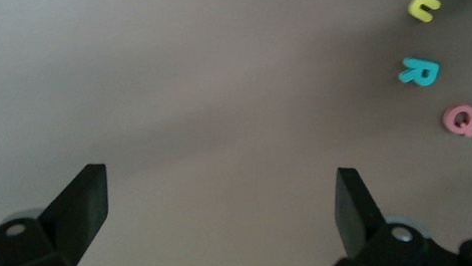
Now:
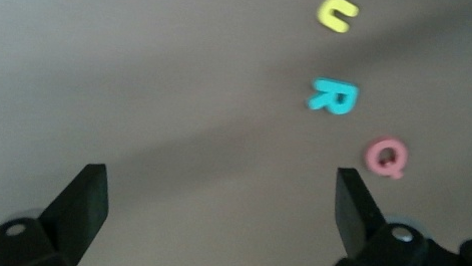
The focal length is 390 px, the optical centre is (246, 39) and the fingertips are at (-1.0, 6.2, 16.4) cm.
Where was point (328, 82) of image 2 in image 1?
[415, 61]
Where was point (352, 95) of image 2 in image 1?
[434, 71]
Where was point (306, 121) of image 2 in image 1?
[396, 92]
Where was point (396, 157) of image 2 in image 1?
[469, 119]
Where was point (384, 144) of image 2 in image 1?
[459, 109]
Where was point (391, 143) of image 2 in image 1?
[466, 108]
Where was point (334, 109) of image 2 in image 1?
[420, 81]
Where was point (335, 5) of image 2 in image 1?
[422, 1]
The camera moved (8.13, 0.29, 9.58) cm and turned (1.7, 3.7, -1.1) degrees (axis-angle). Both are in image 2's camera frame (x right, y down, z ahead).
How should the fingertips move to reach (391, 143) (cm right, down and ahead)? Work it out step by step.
Same point in image 1: (466, 108)
Lens distortion: small
With the camera's turn undone = (466, 108) rotated by (-1.7, -3.7, 1.1) degrees = (434, 121)
Parallax in x = 434 - 391 = 43 px
Pixels from centre = 434 - 246 = 188 px
Depth = (focal length × move right - pixels from centre × move ahead) / parallax = (390 × 8.13 - 188 × 9.58) / 43 = (3170.7 - 1801.04) / 43 = 1369.66 / 43 = 31.9 cm
Right of the camera = (x - centre x) × depth / focal length = (391 - 246) × 31.9 / 390 = 11.9 cm
Down from the camera = (y - centre y) × depth / focal length = (143 - 39) × 31.9 / 390 = 8.5 cm
From the fingertips = (right, down, depth) - fingertips = (11.9, 8.5, 31.9) - (-1.0, 6.2, 16.4) = (12.9, 2.3, 15.5) cm
Between the fingers? no
